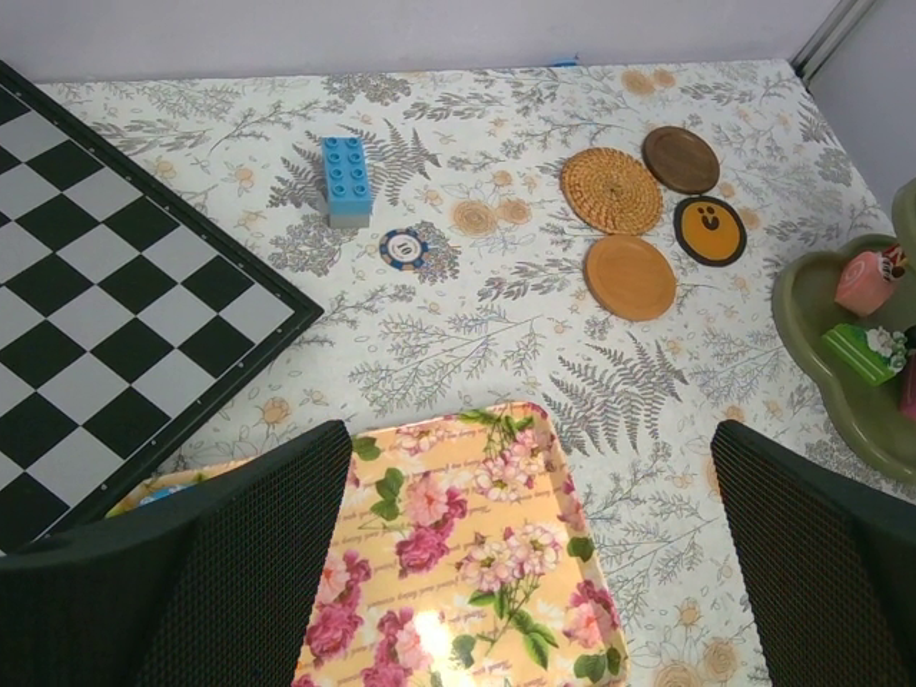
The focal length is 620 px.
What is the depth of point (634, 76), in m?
0.704
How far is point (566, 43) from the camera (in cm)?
65.6
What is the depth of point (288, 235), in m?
0.493
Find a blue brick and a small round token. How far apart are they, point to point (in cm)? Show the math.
Blue brick: at (348, 185), depth: about 48.4 cm
Small round token: at (402, 249), depth: about 51.5 cm
Gap across the image: about 5.8 cm
Depth gap = 51.5 - 48.4 = 3.1 cm
Distance = sqrt(gap across the image^2 + depth gap^2) = sqrt(5.8^2 + 3.1^2) = 6.6 cm
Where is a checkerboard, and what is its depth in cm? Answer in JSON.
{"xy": [112, 315], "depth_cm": 40.8}
